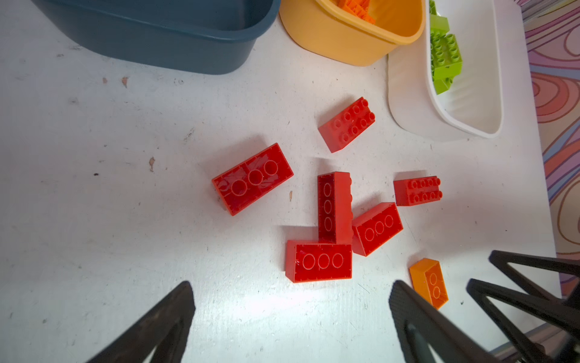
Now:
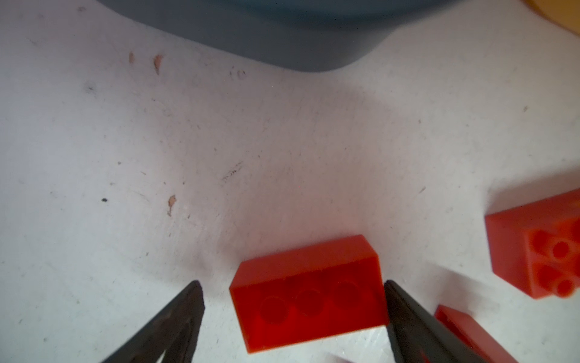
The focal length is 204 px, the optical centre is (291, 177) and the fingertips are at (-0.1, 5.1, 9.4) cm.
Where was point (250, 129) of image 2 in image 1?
[194, 109]
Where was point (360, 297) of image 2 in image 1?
[278, 167]
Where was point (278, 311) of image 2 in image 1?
[241, 187]
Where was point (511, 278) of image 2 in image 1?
[335, 148]
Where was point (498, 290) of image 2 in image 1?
[337, 160]
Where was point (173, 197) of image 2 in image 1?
[152, 158]
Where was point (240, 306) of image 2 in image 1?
[220, 189]
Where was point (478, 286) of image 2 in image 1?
[328, 161]
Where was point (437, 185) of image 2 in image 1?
[294, 119]
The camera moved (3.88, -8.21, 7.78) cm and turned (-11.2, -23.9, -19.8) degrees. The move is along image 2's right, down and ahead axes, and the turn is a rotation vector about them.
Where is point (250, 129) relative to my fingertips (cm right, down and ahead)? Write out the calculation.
In image 1: (194, 109)
Lens distortion: small
Without the rotation = (194, 109) rotated by (11.2, 23.9, 19.8) degrees = (315, 53)
Parallax in y = 53 - 129 = -76 px
Pixels from centre = 53 - 177 = -124 px
Depth = (focal length * move down - pixels from centre * move ahead) / parallax = (204 * (-8.21) - (-124) * 7.78) / (-76) = (-1674.84 - (-964.72)) / (-76) = -710.12 / (-76) = 9.3 cm
Right of the camera ~ -1.9 cm
Down from the camera ~ -2.0 cm
Offset = (right, down, depth) - fingertips = (-1.9, -2.0, 9.3) - (-0.1, 5.1, 9.4) = (-1.8, -7.1, -0.1) cm
Between the fingers? no
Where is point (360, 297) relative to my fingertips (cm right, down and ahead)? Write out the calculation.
In image 1: (278, 167)
Lens distortion: small
Without the rotation = (278, 167) rotated by (11.2, 23.9, 19.8) degrees = (378, 136)
Parallax in y = 136 - 297 = -161 px
Pixels from centre = 136 - 177 = -41 px
Depth = (focal length * move down - pixels from centre * move ahead) / parallax = (204 * (-8.21) - (-41) * 7.78) / (-161) = (-1674.84 - (-318.98)) / (-161) = -1355.86 / (-161) = 8.4 cm
Right of the camera ~ 2.8 cm
Down from the camera ~ 4.6 cm
Offset = (right, down, depth) - fingertips = (2.8, 4.6, 8.4) - (-0.1, 5.1, 9.4) = (2.9, -0.5, -1.0) cm
Between the fingers? maybe
